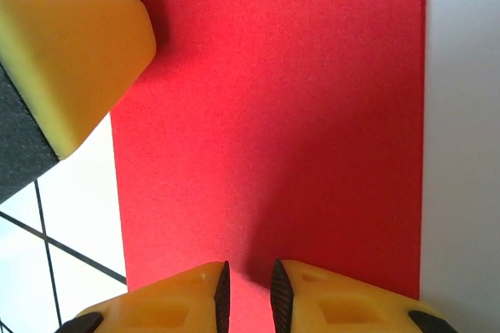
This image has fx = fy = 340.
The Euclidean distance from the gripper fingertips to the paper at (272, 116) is 0.045 m.
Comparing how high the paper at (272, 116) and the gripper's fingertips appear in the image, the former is higher.
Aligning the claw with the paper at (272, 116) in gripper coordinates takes 0.004 m to the right and 0.044 m up.
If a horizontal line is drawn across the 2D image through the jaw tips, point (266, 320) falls below it.
